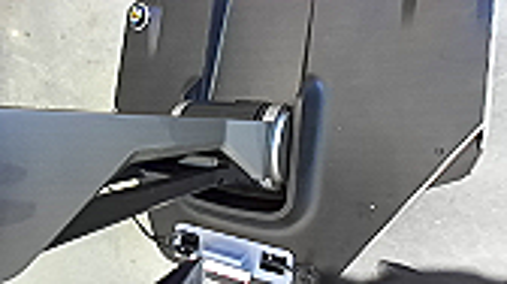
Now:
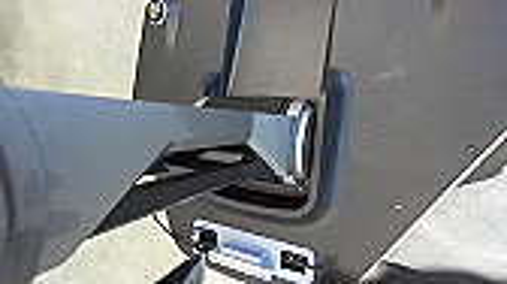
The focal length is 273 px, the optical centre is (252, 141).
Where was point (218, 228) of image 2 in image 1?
[200, 231]
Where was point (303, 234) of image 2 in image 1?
[282, 236]
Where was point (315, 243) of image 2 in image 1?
[294, 244]
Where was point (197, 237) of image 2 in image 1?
[179, 240]
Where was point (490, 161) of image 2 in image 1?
[456, 164]
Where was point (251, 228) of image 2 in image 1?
[233, 231]
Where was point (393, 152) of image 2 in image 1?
[367, 155]
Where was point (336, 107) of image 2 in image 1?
[312, 111]
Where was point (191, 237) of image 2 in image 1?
[173, 240]
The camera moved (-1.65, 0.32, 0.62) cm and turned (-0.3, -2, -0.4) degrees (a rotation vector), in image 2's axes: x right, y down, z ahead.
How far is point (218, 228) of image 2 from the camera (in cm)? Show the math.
Same point in image 1: (200, 231)
Lens distortion: small
With the camera's turn undone = (200, 231) rotated by (0.3, 2, 0.4) degrees = (209, 229)
Shift in x = 209 - 218 = -9 px, too small to triangulate
Depth ≈ 47.7 cm
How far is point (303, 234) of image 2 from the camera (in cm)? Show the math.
Same point in image 1: (282, 236)
Lens distortion: small
With the camera's turn undone = (282, 236) rotated by (0.3, 2, 0.4) degrees = (291, 235)
Shift in x = 291 - 303 = -12 px
Pixels from centre = 291 - 252 = 39 px
Depth = (focal length * move right - pixels from centre * move ahead) / shift = (273 * (-1.65) - 39 * 0.62) / (-12) = (-450.45 - 24.18) / (-12) = -474.63 / (-12) = 39.6 cm
